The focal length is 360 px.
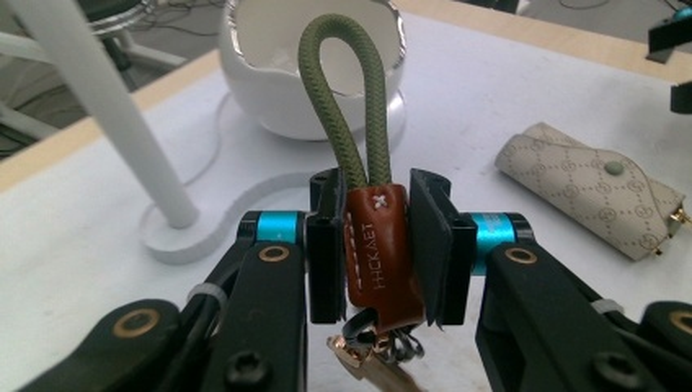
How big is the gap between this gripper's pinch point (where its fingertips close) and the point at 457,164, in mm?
187

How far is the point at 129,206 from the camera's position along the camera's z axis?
0.27 meters

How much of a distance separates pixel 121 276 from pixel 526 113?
13.56 inches

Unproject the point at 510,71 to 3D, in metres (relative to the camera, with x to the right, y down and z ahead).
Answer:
(0.169, -0.129, 0.364)

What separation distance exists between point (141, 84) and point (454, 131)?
5.130 ft

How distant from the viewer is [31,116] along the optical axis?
53.70 inches

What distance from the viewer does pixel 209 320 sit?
0.07 m

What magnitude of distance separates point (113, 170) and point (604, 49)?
51.4 centimetres

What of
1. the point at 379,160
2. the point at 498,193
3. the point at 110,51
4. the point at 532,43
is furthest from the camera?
the point at 110,51

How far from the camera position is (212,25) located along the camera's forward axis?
179.0 cm

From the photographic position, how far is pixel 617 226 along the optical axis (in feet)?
0.70

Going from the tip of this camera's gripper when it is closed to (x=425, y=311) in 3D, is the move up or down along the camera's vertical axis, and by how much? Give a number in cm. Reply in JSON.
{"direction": "down", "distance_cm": 2.3}

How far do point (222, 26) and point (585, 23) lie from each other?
2.06 meters

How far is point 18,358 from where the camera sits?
19.7 centimetres

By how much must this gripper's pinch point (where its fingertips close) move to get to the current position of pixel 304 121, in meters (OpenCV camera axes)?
(-0.038, -0.058, 0.130)

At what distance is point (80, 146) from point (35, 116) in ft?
4.75

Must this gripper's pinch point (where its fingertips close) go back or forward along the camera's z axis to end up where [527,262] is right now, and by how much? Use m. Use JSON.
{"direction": "back", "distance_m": 0.041}

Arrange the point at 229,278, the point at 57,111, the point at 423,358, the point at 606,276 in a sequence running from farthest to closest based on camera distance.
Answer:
the point at 57,111 → the point at 606,276 → the point at 423,358 → the point at 229,278

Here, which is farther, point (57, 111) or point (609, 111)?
point (57, 111)

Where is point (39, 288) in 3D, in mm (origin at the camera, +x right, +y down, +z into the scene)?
(-196, 59, 225)

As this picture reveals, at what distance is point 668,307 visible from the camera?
0.205ft

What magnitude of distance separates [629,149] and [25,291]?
0.45 meters

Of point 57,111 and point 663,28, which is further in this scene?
point 57,111

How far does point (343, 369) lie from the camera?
0.18 meters

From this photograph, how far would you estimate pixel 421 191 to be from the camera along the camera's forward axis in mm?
95

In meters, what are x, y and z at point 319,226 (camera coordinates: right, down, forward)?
(-0.006, 0.007, 0.080)

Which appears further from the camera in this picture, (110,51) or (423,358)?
(110,51)
